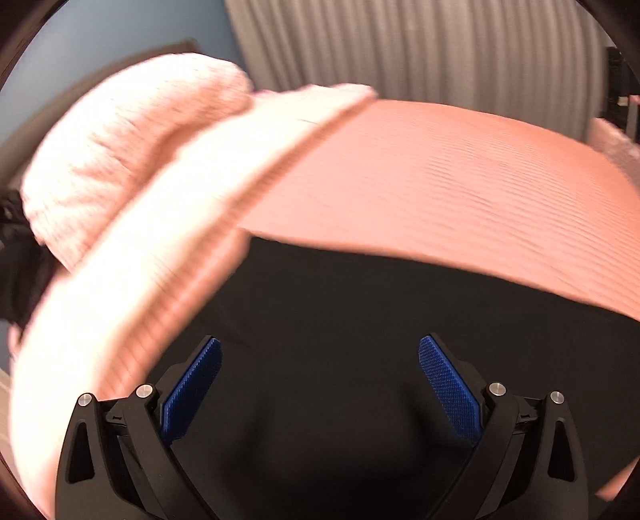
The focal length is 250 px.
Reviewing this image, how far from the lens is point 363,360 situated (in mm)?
171

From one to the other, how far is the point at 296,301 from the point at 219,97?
0.692 metres

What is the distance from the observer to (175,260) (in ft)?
0.888

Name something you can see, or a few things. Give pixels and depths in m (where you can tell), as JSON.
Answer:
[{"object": "pale pink blanket", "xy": [132, 260], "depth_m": 0.255}, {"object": "salmon quilted bed", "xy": [460, 180], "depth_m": 0.308}, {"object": "speckled pillow", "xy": [120, 152]}]

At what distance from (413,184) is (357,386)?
10.76 inches

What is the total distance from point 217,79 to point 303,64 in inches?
36.51

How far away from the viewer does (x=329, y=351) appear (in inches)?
7.14

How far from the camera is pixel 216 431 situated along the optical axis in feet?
0.471

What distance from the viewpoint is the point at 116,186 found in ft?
1.145

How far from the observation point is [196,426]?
0.148m

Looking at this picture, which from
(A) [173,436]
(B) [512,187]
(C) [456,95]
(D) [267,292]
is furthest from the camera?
(C) [456,95]

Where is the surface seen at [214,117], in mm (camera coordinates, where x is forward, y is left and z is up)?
(585, 320, 453)

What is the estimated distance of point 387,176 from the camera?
337 millimetres

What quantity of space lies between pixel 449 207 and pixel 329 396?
25.3cm

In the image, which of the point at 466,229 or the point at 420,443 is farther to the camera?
the point at 466,229

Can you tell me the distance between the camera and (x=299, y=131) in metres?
0.459

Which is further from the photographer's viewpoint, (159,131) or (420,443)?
(159,131)

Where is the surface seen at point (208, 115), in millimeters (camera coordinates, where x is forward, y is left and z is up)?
(564, 329, 447)
